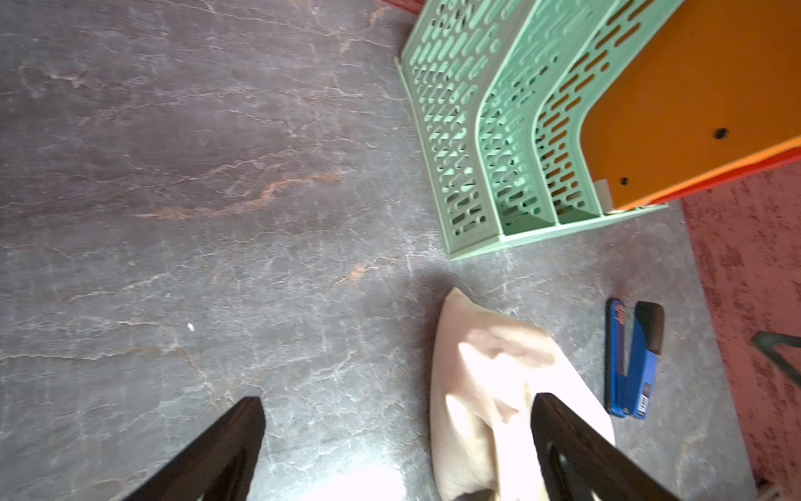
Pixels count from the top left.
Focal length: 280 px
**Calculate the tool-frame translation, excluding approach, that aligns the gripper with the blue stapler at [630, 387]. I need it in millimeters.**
The gripper should go 312 mm to the right and 237 mm down.

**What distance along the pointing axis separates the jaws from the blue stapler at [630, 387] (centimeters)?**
19.5 cm along the approach axis.

